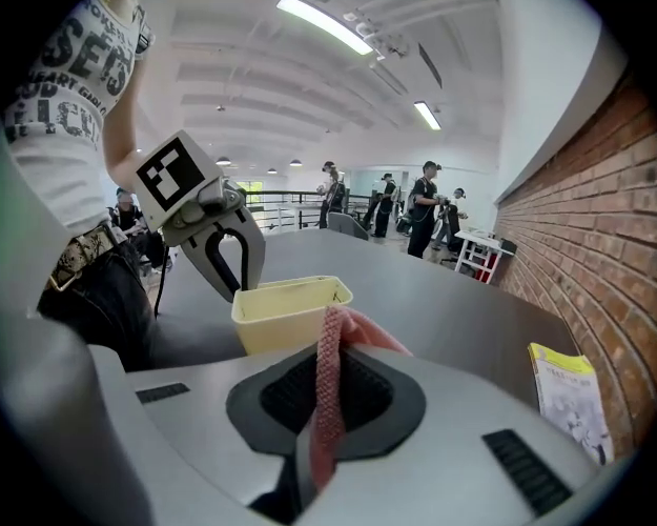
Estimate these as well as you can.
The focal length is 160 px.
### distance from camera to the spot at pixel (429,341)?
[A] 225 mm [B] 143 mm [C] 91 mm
A

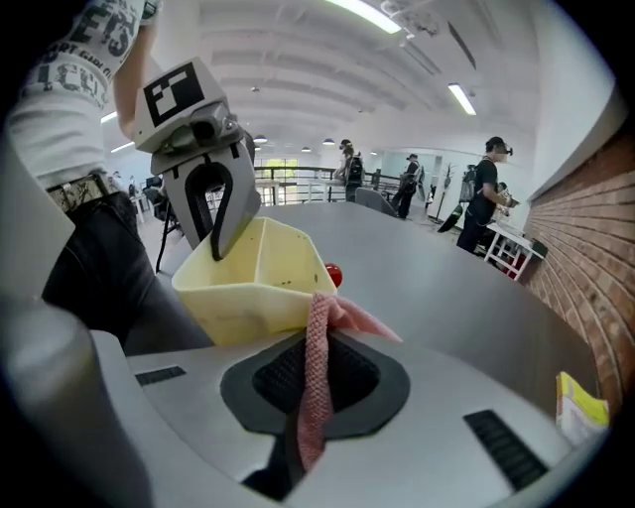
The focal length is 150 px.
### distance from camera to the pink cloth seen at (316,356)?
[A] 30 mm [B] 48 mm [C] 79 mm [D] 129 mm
C

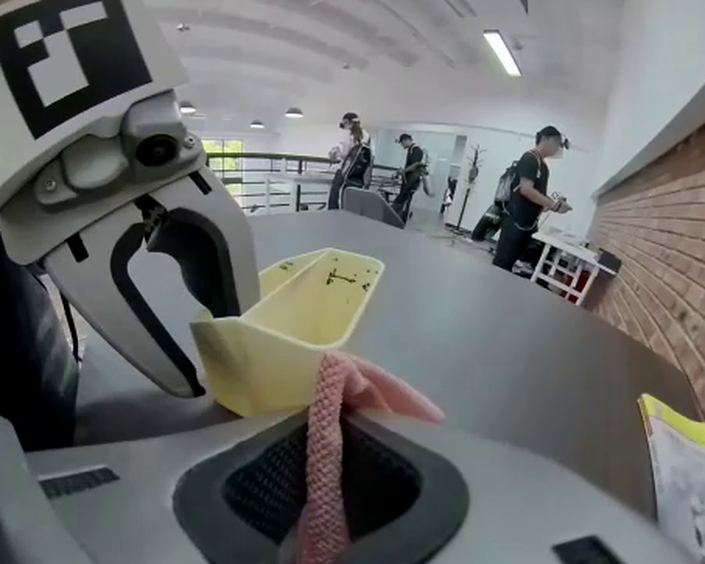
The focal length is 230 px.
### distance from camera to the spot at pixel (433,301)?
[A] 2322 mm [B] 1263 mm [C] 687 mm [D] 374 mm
D

